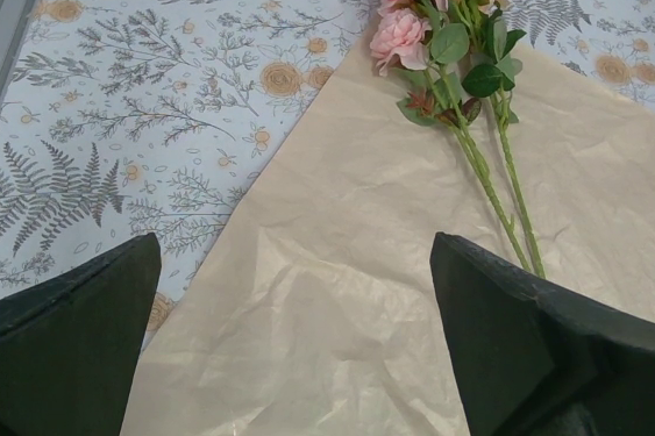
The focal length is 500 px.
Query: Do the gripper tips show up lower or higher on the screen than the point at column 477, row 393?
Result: Higher
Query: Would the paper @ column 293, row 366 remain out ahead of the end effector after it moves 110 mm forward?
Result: No
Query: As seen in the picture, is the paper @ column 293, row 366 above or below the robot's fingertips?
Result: Below
